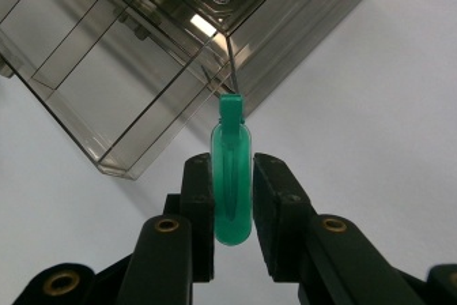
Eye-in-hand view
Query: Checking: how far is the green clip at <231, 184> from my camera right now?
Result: around 0.094 m
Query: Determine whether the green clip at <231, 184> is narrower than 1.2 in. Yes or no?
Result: yes
